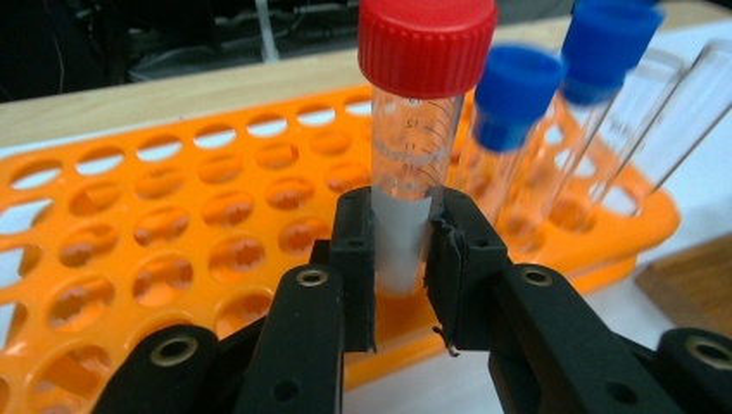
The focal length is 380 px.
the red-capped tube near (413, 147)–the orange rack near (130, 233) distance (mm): 111
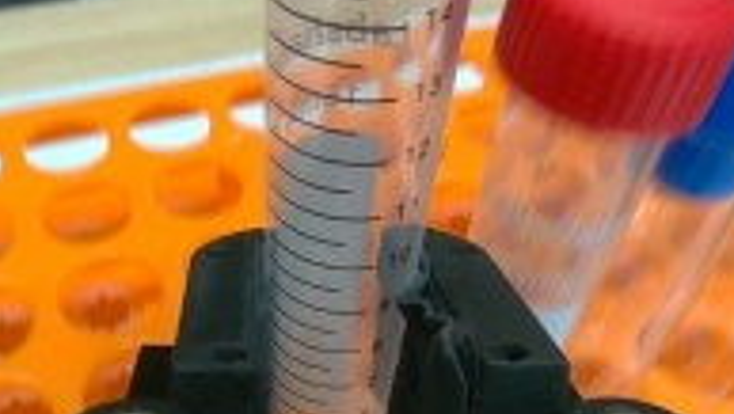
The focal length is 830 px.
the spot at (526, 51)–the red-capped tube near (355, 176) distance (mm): 20
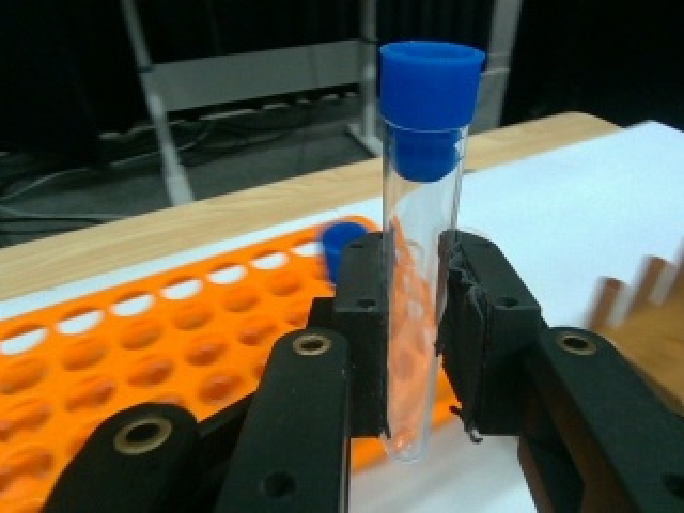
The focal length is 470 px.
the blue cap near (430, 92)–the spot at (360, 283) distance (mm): 37
